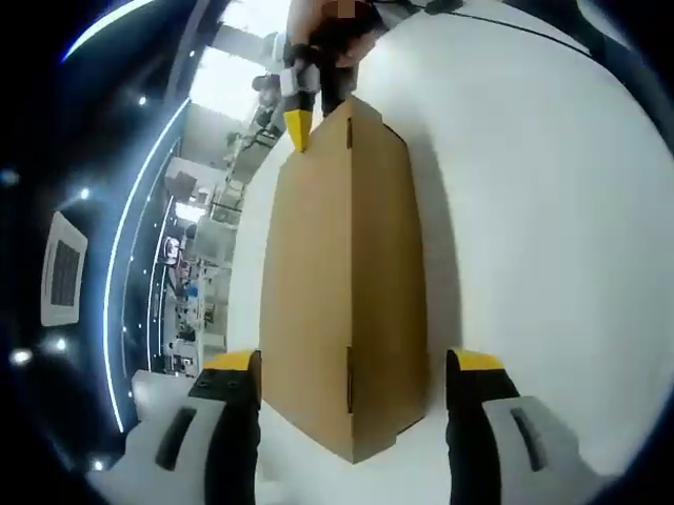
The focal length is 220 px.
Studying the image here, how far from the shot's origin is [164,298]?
4133mm

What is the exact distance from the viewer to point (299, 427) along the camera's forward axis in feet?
0.419

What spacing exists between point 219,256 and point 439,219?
92.09 inches

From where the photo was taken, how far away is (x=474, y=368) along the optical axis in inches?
3.18

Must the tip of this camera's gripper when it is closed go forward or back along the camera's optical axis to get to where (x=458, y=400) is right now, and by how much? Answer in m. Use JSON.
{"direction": "back", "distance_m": 0.057}

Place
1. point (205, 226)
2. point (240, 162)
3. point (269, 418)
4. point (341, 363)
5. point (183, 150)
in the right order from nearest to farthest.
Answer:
point (341, 363) < point (269, 418) < point (205, 226) < point (240, 162) < point (183, 150)

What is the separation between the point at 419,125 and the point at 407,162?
0.060 metres

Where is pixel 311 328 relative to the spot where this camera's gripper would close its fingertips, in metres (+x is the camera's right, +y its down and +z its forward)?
(-0.023, -0.001, 0.016)

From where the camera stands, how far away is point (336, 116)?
180 millimetres

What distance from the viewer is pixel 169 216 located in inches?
173.75

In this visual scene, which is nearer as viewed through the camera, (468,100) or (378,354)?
(378,354)

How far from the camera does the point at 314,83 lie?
0.173 metres

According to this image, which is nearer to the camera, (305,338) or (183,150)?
(305,338)

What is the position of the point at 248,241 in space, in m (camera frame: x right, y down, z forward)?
(-0.350, -0.046, 0.702)

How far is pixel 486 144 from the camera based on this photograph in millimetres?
155

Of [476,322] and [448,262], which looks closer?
[476,322]

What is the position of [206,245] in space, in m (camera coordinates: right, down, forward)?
(-1.476, -0.095, 1.939)

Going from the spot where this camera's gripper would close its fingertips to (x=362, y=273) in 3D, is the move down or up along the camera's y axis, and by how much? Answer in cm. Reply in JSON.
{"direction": "up", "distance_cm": 4.0}

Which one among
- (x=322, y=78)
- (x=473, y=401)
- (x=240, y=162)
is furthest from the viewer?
(x=240, y=162)

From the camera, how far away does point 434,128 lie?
204mm

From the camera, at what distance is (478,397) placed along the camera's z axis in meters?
0.060

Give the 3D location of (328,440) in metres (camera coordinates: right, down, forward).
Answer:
(-0.014, 0.118, 0.104)

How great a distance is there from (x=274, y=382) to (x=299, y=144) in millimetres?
235

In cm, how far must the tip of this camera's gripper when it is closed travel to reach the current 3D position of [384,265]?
5.5

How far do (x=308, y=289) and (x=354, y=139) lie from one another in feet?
0.386

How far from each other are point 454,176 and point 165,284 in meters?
6.434

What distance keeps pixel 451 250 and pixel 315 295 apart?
114 millimetres
